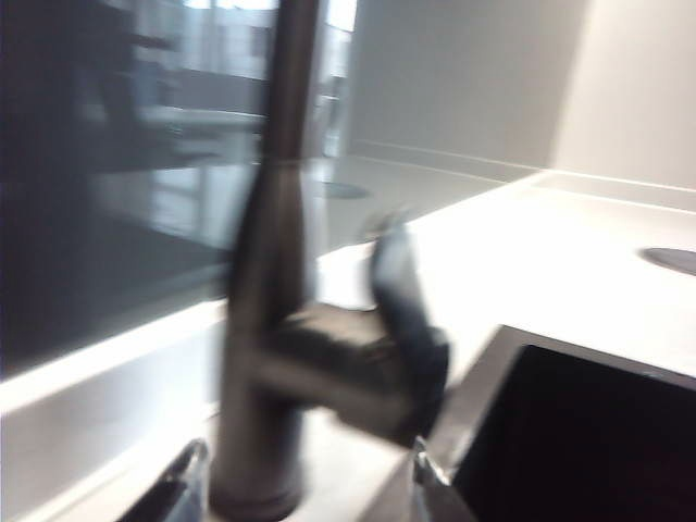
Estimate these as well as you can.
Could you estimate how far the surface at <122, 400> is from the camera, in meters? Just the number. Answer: 0.214
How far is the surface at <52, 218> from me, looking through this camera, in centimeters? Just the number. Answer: 19.3
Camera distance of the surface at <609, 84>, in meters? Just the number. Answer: 1.149
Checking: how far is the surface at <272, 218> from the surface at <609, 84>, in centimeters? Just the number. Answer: 121.6
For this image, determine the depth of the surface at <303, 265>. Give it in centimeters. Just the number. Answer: 18.3
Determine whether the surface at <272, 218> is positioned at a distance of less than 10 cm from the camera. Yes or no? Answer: no
